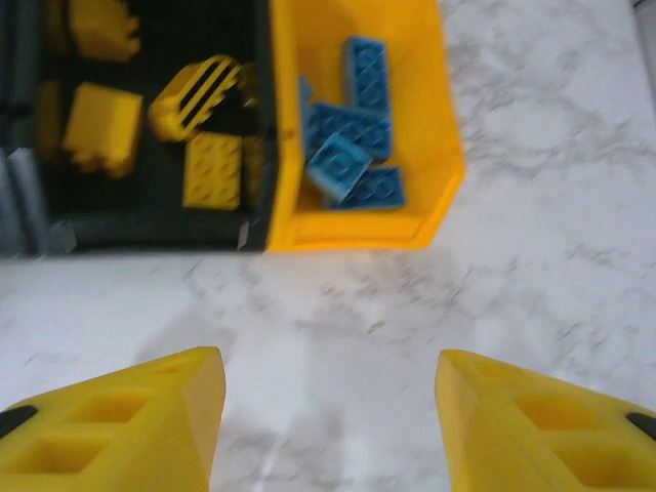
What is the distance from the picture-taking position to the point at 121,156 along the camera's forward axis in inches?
8.86

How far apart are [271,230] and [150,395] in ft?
0.57

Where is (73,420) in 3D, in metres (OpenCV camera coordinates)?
(-0.040, 0.028, 0.063)

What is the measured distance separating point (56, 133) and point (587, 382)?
453mm

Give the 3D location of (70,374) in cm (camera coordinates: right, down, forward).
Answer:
(-14.6, 7.4, 22.6)

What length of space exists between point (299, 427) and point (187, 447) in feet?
0.69

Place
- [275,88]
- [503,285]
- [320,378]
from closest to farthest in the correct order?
[275,88] < [320,378] < [503,285]

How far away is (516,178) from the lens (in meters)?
0.38

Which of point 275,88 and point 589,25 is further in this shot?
point 589,25

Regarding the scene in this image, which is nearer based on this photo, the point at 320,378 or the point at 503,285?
the point at 320,378

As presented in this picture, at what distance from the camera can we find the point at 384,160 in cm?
30.6

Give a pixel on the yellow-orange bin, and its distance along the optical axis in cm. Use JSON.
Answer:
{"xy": [359, 234], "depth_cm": 27.0}

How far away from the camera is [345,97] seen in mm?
314

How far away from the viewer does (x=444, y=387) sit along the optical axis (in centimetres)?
8.9

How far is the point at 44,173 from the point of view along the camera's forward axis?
183 mm

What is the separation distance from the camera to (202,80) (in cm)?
24.9

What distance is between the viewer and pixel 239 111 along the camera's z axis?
0.899 ft

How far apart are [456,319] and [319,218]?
0.16 m
